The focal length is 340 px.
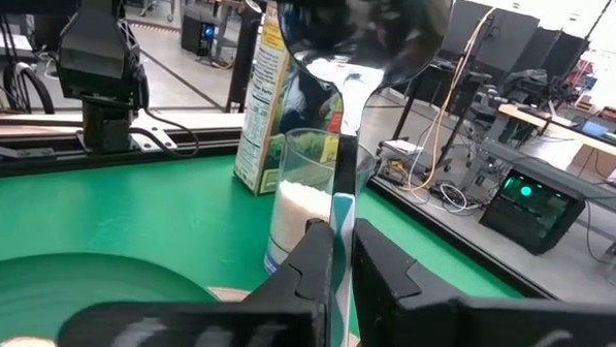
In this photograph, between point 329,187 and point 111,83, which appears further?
point 111,83

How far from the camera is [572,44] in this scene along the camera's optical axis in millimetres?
2840

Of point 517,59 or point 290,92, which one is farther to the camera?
point 517,59

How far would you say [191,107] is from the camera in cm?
285.0

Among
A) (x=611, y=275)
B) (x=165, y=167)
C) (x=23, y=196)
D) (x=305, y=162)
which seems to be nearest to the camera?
(x=305, y=162)

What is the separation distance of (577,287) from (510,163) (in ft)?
2.96

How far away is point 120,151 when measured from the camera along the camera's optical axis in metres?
0.45

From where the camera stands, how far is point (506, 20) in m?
2.48

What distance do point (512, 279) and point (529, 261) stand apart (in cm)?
223.5

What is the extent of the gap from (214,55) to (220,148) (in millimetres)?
4230

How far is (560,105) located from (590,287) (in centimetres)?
145.3

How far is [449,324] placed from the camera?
45 mm

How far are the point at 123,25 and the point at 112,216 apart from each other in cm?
22.0

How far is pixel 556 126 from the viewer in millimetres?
2314

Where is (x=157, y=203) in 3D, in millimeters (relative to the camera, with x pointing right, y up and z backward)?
(-185, -37, -405)

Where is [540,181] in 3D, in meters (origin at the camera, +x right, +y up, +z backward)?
(1.636, -0.055, -2.331)

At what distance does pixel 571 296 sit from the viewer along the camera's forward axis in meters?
2.01

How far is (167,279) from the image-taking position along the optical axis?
26.8 cm

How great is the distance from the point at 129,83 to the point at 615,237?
347.6 centimetres

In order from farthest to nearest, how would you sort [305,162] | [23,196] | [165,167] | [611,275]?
[611,275], [165,167], [23,196], [305,162]

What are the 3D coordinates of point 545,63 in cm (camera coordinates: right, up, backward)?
(212.0, 98.2, -296.7)

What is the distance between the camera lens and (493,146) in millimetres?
2573

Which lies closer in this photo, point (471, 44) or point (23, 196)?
point (23, 196)
